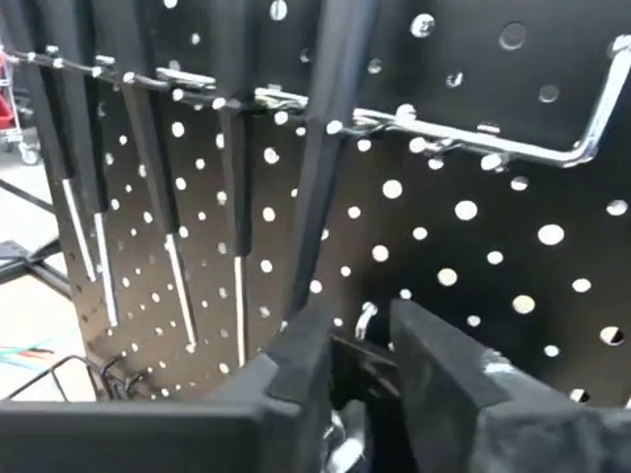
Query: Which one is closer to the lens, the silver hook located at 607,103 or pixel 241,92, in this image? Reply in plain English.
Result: Pretty sure it's the silver hook located at 607,103.
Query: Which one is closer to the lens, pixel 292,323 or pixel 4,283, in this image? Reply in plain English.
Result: Pretty sure it's pixel 292,323.
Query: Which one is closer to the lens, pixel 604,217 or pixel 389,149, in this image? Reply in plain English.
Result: Pretty sure it's pixel 604,217.
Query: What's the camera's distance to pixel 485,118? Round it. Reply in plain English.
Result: Looks like 12 centimetres.
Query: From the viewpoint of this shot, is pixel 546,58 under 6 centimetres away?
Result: No
